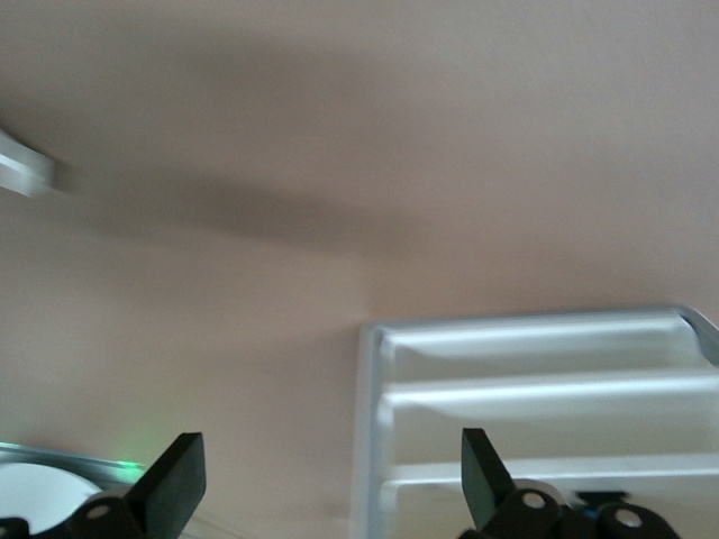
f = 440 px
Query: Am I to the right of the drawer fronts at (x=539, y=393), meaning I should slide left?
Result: No.
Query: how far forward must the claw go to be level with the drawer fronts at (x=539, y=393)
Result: 5.6 inches.
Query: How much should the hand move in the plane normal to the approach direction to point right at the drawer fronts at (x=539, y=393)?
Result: Right 5.4 inches, down 1.4 inches.
